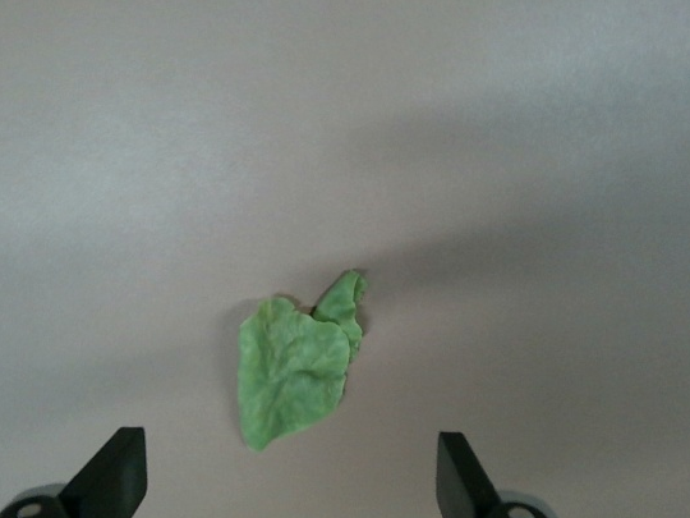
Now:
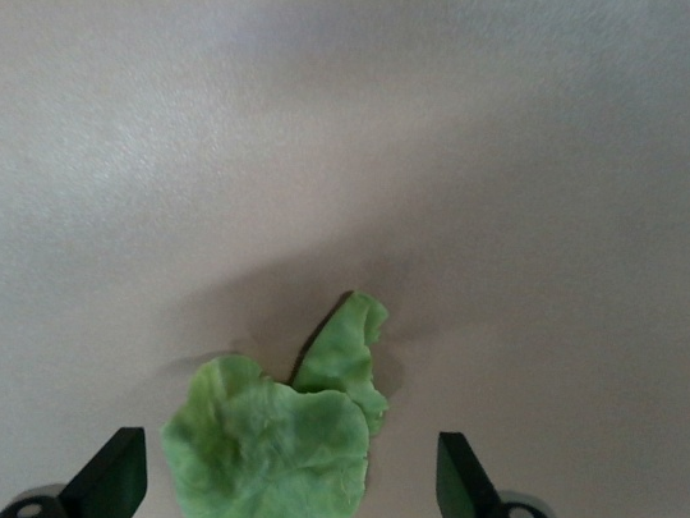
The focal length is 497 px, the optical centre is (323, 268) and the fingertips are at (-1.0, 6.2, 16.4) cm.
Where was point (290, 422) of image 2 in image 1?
[306, 338]
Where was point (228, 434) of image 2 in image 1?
[270, 341]
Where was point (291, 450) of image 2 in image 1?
[305, 354]
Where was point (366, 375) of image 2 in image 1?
[351, 317]
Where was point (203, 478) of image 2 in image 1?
[256, 360]
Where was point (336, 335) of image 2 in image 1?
[337, 293]
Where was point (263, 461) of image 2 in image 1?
[289, 359]
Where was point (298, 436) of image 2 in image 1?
[310, 347]
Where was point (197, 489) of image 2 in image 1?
[251, 367]
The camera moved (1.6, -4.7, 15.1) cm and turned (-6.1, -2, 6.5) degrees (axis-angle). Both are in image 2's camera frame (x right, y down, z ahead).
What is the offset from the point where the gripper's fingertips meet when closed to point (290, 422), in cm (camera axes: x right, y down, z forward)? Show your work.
Same point in image 1: (306, 338)
Lens distortion: small
Corrected for the turn = (306, 338) rotated by (6.1, 2, -6.5) degrees = (328, 285)
Parallax in y = 285 − 422 = -137 px
Pixels from centre = 285 − 268 = 17 px
Depth = (focal length × move down − pixels from centre × move ahead) / parallax = (497 × (-4.7) − 17 × 15.1) / (-137) = (-2335.9 − 256.7) / (-137) = -2592.6 / (-137) = 18.9 cm
Right of the camera = (x − centre x) × depth / focal length = (290 − 323) × 18.9 / 497 = -1.3 cm
Down from the camera = (y − centre y) × depth / focal length = (422 − 268) × 18.9 / 497 = 5.9 cm
From the fingertips = (right, down, depth) − fingertips = (-1.3, 5.9, 18.9) − (-1.0, 6.2, 16.4) = (-0.3, -0.3, 2.5) cm
Is that point where the fingertips would close? no
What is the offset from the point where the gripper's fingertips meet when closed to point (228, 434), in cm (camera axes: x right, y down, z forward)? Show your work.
Same point in image 1: (270, 341)
Lens distortion: small
Corrected for the turn = (270, 341) rotated by (6.1, 2, -6.5) degrees = (293, 292)
Parallax in y = 292 − 434 = -142 px
Pixels from centre = 292 − 268 = 24 px
Depth = (focal length × move down − pixels from centre × move ahead) / parallax = (497 × (-4.7) − 24 × 15.1) / (-142) = (-2335.9 − 362.4) / (-142) = -2698.3 / (-142) = 19.0 cm
Right of the camera = (x − centre x) × depth / focal length = (228 − 323) × 19.0 / 497 = -3.6 cm
Down from the camera = (y − centre y) × depth / focal length = (434 − 268) × 19.0 / 497 = 6.3 cm
From the fingertips = (right, down, depth) − fingertips = (-3.6, 6.3, 19.0) − (-1.0, 6.2, 16.4) = (-2.6, 0.1, 2.6) cm
Is that point where the fingertips would close? no
